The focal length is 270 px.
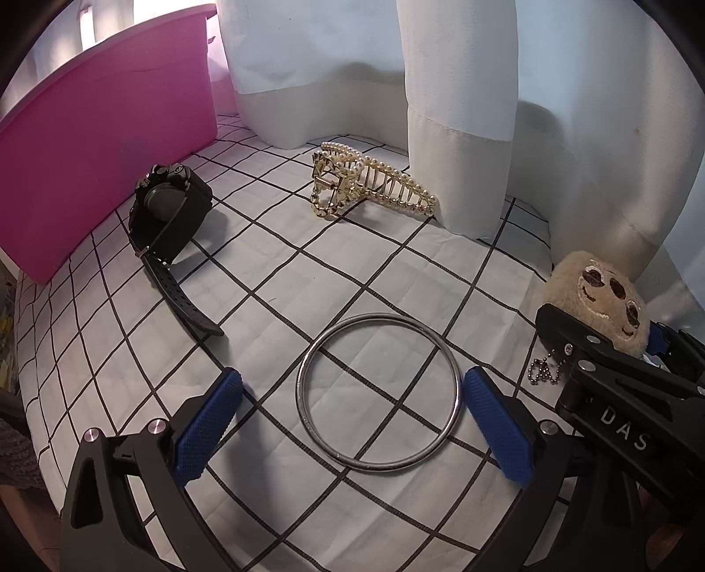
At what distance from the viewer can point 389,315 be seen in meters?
0.13

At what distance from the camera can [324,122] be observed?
24.2 cm

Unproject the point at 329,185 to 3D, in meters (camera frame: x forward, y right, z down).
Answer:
(0.159, -0.015, -0.068)

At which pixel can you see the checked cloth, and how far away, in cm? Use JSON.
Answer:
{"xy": [309, 273], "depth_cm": 14.6}

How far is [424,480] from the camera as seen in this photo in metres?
0.09

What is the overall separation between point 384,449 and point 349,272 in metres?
0.09

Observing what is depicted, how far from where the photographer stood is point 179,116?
0.20m

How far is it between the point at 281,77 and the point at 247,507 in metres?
0.31

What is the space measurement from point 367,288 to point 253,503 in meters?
0.12

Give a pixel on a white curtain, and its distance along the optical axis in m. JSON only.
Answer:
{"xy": [458, 110], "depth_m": 0.105}

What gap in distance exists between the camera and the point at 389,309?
5.22 inches

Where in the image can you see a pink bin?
[102, 145]

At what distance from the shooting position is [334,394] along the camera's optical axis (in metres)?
0.11

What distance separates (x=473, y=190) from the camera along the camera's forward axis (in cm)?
13.6

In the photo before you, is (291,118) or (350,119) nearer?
(291,118)

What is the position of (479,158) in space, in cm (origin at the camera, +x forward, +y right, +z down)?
(11.9, 6.7, -7.3)

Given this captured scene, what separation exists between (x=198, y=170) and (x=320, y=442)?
27.3 cm

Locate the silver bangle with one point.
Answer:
(379, 393)

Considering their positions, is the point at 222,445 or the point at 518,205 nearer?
the point at 222,445

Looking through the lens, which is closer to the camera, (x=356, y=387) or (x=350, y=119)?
(x=356, y=387)

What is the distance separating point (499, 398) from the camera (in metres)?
0.08

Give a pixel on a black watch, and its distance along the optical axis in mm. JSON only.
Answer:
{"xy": [170, 207], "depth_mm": 155}
